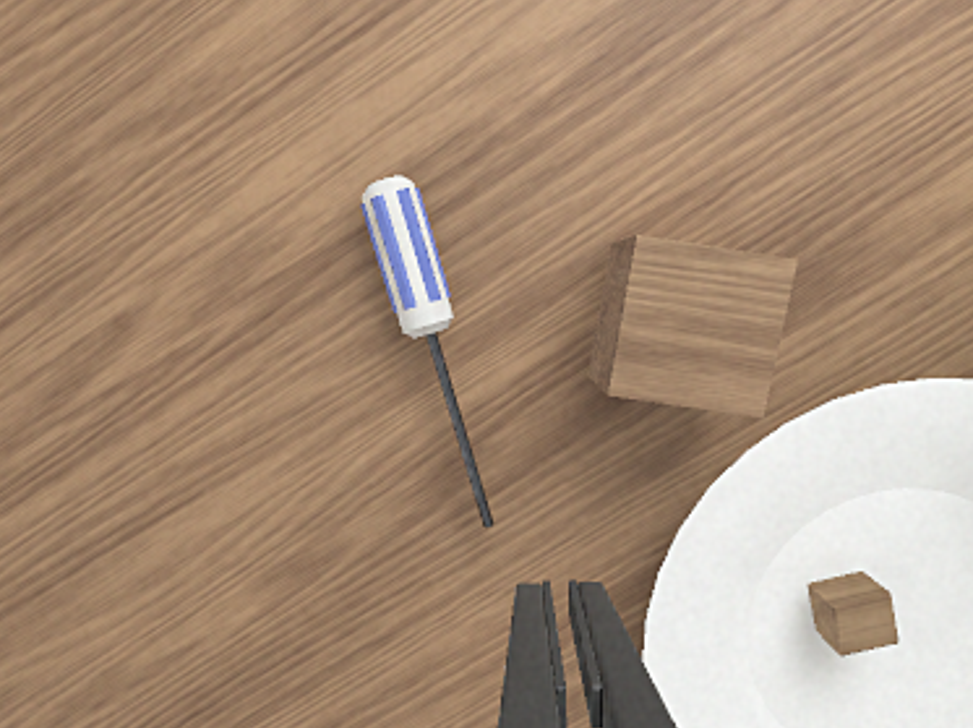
end effector to the screwdriver at <418, 290> axial: 106 millimetres.
side shift to align with the block at <854, 614>: Right 111 millimetres.
TCP lateral offset to the cube at <689, 324>: Right 44 millimetres.
pre-approach gripper alignment for the screwdriver at <418, 290>: Left 40 millimetres, up 63 millimetres.
forward gap from fingertips along the approach axis to the cube at <689, 324>: 78 millimetres.
